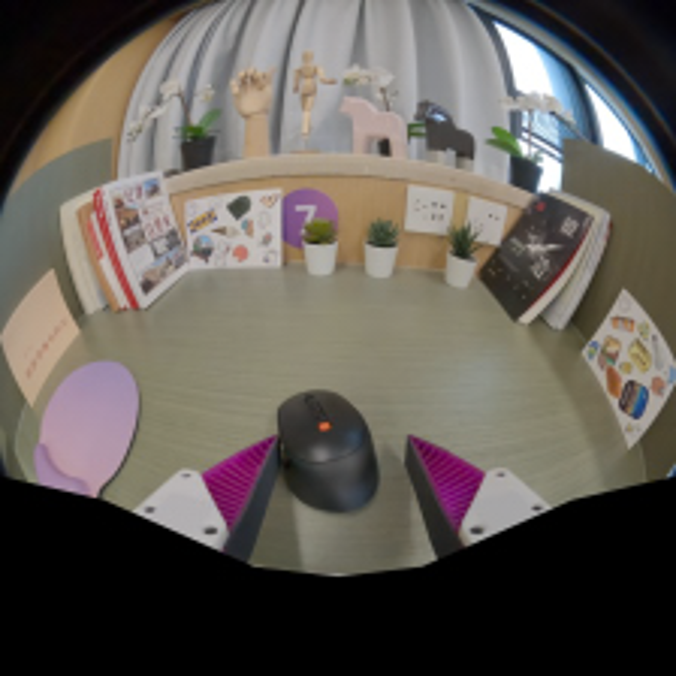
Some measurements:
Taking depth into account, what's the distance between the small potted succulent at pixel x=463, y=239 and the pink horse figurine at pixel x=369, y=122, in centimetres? 30.2
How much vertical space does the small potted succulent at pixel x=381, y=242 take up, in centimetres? 9.5
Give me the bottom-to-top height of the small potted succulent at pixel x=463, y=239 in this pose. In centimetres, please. 10.5
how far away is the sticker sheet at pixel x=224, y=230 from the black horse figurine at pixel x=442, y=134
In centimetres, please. 48.5
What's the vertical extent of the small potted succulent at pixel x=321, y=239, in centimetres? 9.1
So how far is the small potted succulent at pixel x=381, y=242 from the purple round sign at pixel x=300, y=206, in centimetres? 16.2
